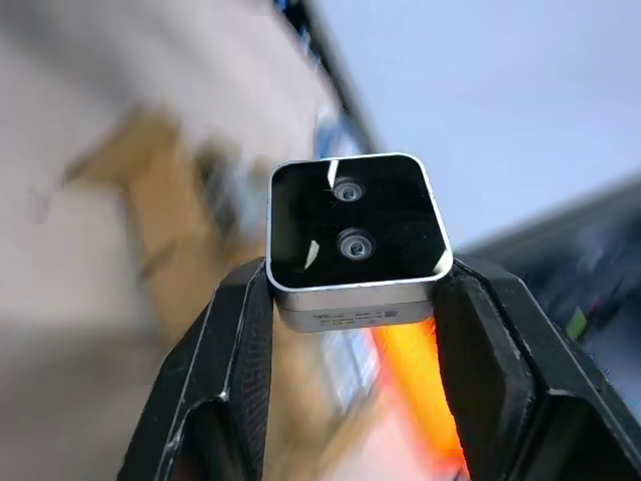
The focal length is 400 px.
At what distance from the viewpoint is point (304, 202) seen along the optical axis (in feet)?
0.337

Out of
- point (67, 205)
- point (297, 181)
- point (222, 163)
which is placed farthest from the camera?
point (222, 163)

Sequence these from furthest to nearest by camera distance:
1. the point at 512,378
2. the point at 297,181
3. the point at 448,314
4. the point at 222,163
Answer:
the point at 222,163 → the point at 297,181 → the point at 448,314 → the point at 512,378

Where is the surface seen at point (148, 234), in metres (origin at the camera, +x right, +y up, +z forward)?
(-0.073, 0.002, 0.171)

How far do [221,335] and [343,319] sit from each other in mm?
39

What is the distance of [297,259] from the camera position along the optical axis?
9.2 cm

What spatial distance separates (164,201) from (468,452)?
14.6 cm

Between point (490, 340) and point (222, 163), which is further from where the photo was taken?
point (222, 163)

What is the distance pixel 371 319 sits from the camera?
0.328 feet

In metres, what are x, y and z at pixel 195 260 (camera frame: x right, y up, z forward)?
(-0.050, -0.008, 0.165)

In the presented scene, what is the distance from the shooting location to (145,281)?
6.77 inches

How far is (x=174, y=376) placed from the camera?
6.2 centimetres

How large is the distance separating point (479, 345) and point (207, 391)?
1.77 inches

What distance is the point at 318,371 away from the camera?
197 mm

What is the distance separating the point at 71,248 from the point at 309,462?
0.129 meters

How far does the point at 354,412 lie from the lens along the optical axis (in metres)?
0.201

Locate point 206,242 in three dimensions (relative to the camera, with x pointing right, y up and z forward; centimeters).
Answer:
(-4.6, -0.1, 16.8)

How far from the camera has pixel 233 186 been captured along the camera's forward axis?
0.189m

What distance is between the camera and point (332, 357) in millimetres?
202

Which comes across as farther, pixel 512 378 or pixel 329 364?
pixel 329 364
